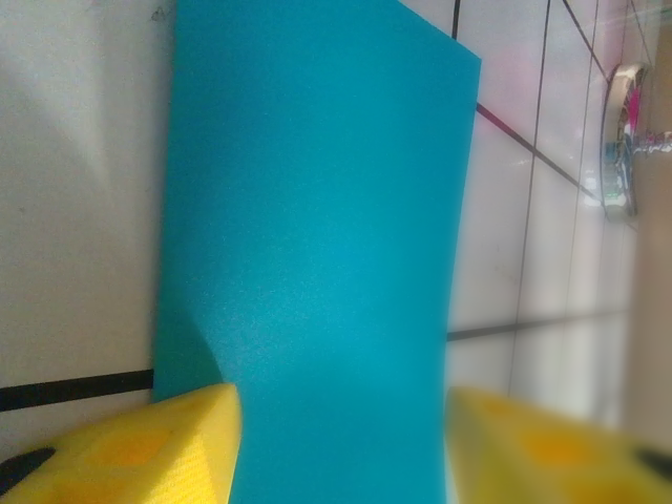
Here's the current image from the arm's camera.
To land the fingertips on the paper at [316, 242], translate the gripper 0.006 m to the left, 0.027 m up and 0.031 m forward.
